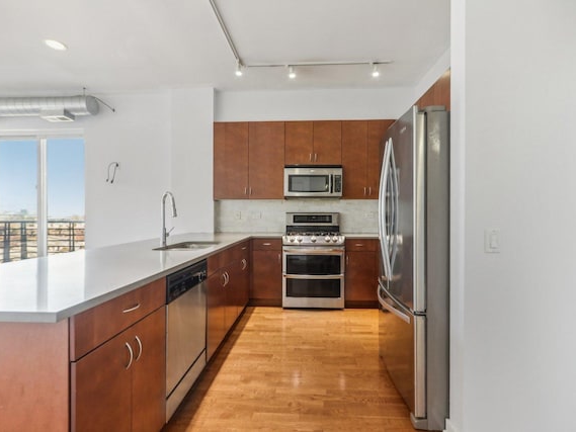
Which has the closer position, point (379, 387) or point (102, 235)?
point (379, 387)

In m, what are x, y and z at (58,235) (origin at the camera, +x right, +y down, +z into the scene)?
(-3.48, 0.29, 4.65)

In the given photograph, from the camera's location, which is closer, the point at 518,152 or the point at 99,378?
the point at 99,378

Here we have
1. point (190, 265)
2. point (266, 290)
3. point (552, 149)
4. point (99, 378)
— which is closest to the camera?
point (99, 378)

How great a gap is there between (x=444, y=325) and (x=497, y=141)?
1.03 metres

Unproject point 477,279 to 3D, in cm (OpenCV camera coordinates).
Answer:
(95, 32, 147)

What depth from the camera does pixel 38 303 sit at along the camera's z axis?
1.04 meters

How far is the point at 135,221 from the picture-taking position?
14.5 ft

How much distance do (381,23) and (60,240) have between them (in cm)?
517

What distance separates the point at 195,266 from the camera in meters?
2.06

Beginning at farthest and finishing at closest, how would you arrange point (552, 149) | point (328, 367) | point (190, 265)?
point (328, 367) → point (190, 265) → point (552, 149)

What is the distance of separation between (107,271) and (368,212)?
3458mm

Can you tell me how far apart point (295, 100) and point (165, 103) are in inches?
73.4

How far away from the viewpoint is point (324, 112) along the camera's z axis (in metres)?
4.23

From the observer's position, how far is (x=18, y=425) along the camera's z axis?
40.4 inches

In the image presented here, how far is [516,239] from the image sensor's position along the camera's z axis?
4.77 ft

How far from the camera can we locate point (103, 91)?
4284 millimetres

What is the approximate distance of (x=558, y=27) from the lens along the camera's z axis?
1434mm

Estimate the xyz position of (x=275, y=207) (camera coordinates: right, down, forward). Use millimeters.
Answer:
(-172, -120, 4415)

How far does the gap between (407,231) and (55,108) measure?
14.8ft

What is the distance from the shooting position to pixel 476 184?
147 cm

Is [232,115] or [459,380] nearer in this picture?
[459,380]

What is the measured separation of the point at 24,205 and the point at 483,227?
19.4ft
